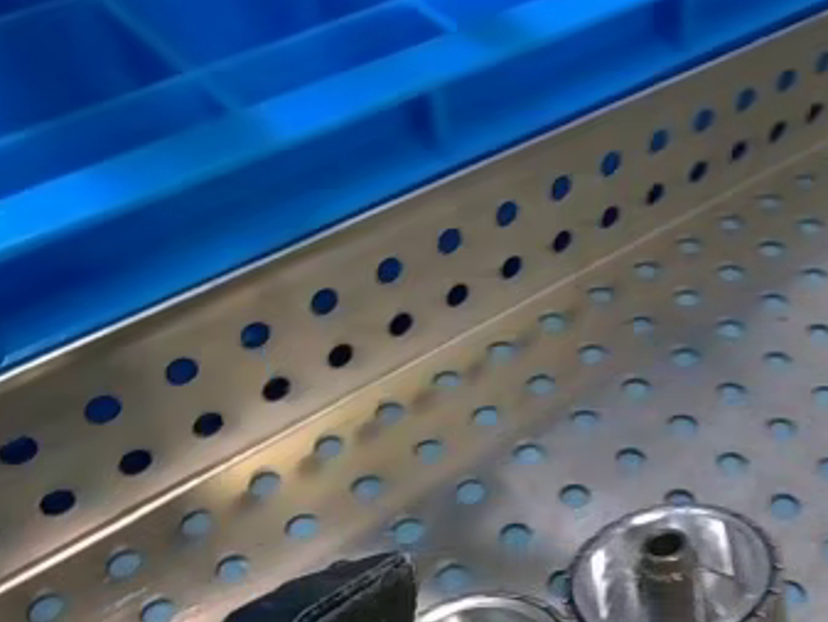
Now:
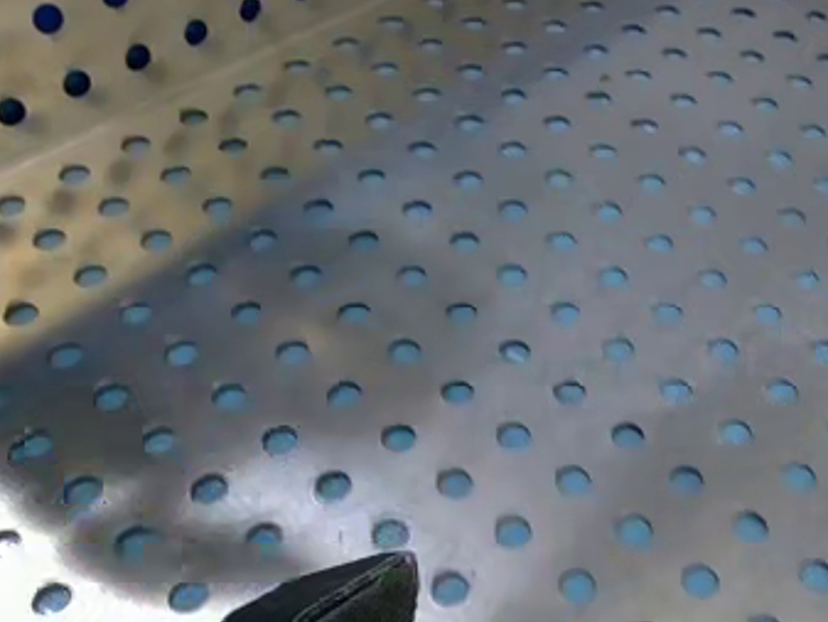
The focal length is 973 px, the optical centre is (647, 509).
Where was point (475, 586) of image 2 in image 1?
out of view
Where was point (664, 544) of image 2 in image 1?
out of view
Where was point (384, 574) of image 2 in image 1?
on the gripper
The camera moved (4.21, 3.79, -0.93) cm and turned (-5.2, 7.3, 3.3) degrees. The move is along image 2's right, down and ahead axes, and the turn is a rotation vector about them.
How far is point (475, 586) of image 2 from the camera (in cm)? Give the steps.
In image 1: out of view, so can't triangulate
Depth by eye ≈ 16.7 cm
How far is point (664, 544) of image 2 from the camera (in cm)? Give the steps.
In image 1: out of view, so can't triangulate
Depth by eye ≈ 17.5 cm
